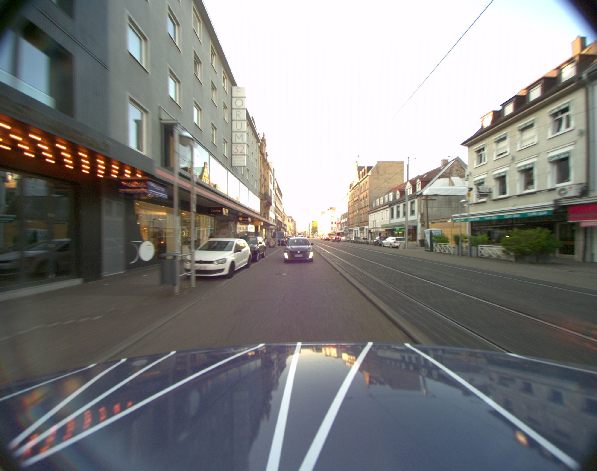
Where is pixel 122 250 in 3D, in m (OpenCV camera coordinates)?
(-6.56, 0.47, 7.77)

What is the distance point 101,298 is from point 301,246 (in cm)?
954

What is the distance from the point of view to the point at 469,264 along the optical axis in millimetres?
12232

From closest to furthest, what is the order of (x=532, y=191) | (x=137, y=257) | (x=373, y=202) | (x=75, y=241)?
(x=75, y=241), (x=137, y=257), (x=532, y=191), (x=373, y=202)

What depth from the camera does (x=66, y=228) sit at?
6177mm

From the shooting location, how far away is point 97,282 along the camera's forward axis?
6.78m

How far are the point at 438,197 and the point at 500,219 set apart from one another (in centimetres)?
1425

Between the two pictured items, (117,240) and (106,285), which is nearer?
(106,285)

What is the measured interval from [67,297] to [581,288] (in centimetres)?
1509

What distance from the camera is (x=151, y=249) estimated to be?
30.3 feet

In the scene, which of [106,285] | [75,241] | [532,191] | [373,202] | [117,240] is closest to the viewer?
[75,241]

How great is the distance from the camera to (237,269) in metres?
8.37

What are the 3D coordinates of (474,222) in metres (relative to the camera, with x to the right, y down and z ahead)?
(16.54, -1.50, 19.88)

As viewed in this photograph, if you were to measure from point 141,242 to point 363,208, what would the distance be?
5211 cm

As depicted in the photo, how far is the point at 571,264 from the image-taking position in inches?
464

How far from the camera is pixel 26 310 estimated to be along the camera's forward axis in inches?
178

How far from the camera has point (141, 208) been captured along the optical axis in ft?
35.7

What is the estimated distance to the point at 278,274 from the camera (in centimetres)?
911

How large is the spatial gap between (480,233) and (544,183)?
628 cm

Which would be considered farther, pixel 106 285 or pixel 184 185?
pixel 184 185

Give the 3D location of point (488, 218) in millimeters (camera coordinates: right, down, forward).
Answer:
(14789, -1489, 16394)

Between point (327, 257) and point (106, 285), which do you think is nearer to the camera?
point (106, 285)

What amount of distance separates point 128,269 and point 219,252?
3318mm
